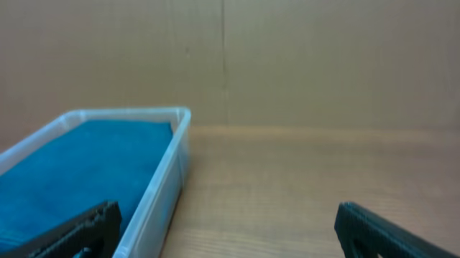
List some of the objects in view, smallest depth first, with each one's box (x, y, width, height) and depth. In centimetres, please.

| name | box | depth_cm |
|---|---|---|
| clear plastic bin | [0, 107, 191, 151] | 26.7 |
| blue cloth | [0, 120, 172, 133] | 36.4 |

